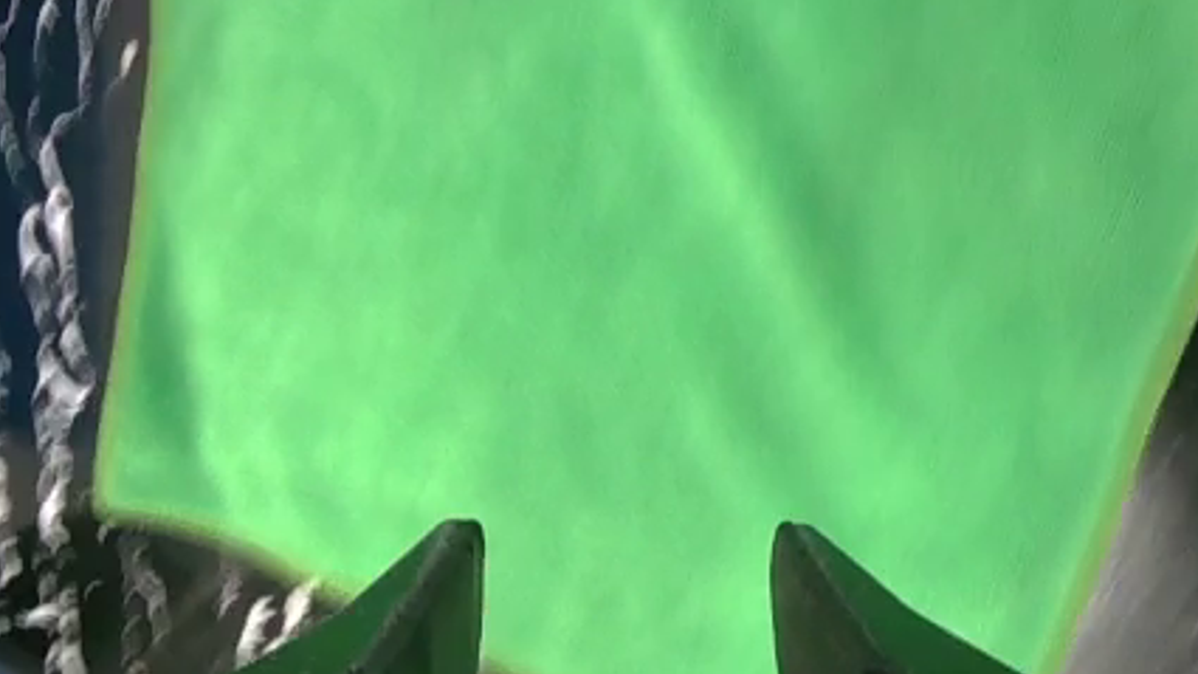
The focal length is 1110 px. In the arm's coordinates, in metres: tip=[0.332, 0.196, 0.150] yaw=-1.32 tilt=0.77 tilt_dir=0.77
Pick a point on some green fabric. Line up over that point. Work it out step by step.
Green fabric: at (711, 128)
Where the gripper would land: (878, 368)
Gap right in the picture ≈ -0.042 m
Gap up in the picture ≈ 0.057 m
Picture right, in the arm's axes = (cos(yaw), sin(yaw)) = (cos(-1.32), sin(-1.32)) = (0.248, -0.969)
Picture up, in the arm's axes = (-sin(yaw), cos(yaw)) = (0.969, 0.248)
Move = gap right * picture right + gap up * picture up = -0.042 * (0.248, -0.969) + 0.057 * (0.969, 0.248) = (0.045, 0.055) m
New position = tip + move = (0.332, 0.196) + (0.045, 0.055) = (0.377, 0.251) m
Distance to move = sqrt(0.045^2 + 0.055^2) = 0.071 m
Lined up to begin with (within 0.02 m)? 0.071 >= 0.02, so no
